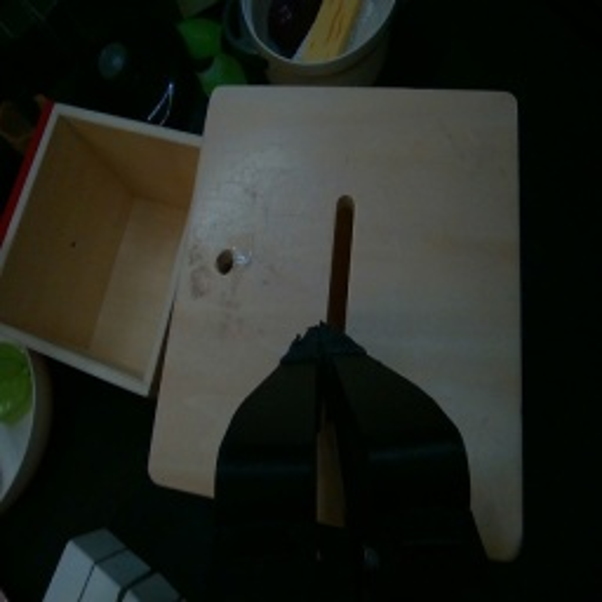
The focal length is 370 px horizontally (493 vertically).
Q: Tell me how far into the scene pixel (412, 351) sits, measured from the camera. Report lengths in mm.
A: It's 152 mm away.
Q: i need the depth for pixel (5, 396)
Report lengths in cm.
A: That's 29.0 cm.
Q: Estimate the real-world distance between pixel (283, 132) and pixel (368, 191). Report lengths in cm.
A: Just about 4.9 cm.
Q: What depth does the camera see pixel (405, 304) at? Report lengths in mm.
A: Looks like 157 mm.
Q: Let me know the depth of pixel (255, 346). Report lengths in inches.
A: 6.4 in.
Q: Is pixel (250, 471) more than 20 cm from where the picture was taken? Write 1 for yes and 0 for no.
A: 0
